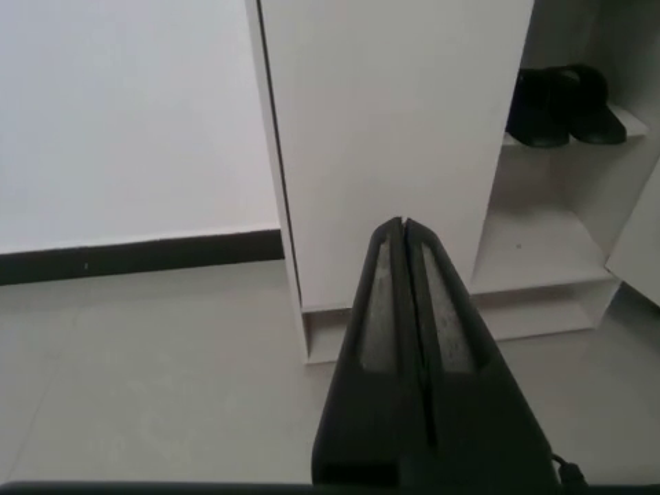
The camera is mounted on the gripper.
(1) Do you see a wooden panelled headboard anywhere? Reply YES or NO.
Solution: NO
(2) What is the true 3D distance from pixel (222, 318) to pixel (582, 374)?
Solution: 0.696 m
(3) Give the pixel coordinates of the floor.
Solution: (94, 385)
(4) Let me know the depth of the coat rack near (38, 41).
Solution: can't see any coat rack
